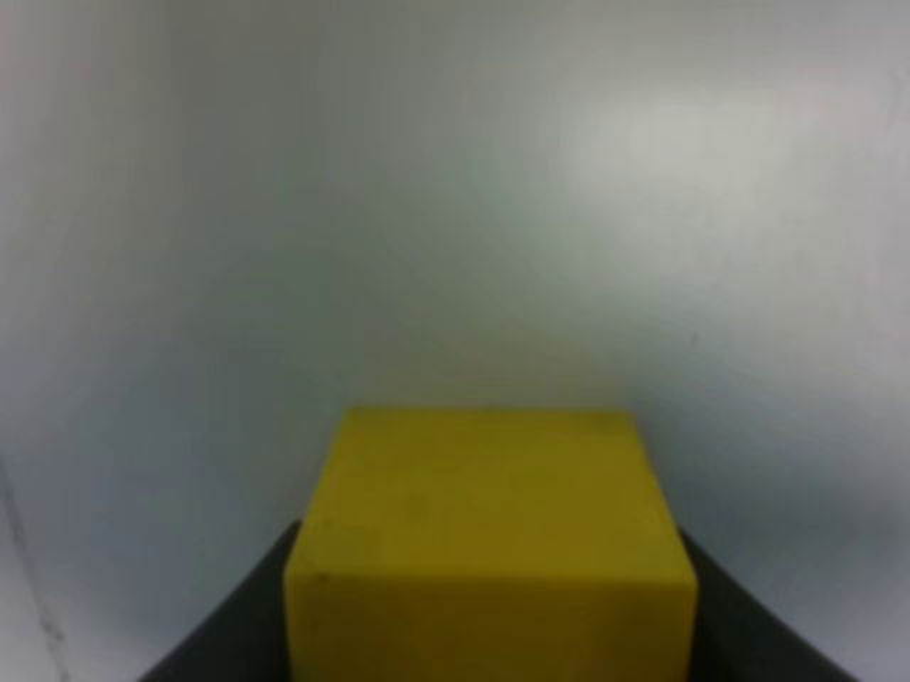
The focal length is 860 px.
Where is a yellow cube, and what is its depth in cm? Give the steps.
Location: (478, 546)
Edge pixels: (296, 545), (681, 545)
Size in pixels = 681 - 296 = 385 px
Physical size ≈ 4.4 cm
Distance = focal length · physical size / size in pixels = 860 · 4.4 / 385 = 9.8 cm
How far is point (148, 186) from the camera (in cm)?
11.8
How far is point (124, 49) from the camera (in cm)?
11.2
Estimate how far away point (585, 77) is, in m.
0.111
